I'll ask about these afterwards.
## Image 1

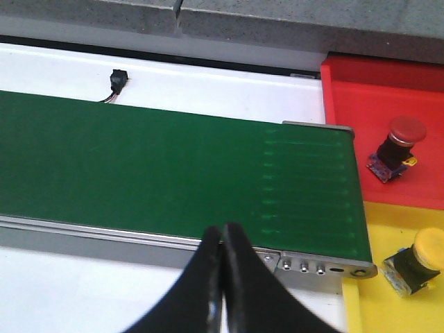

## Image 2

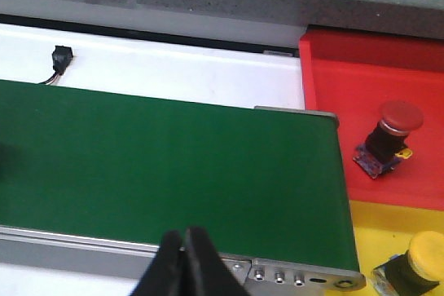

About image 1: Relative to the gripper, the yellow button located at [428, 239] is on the right.
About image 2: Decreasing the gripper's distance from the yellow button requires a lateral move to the right.
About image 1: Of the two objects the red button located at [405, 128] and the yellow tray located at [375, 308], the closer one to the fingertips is the yellow tray.
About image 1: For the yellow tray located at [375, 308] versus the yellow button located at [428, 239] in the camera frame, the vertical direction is down.
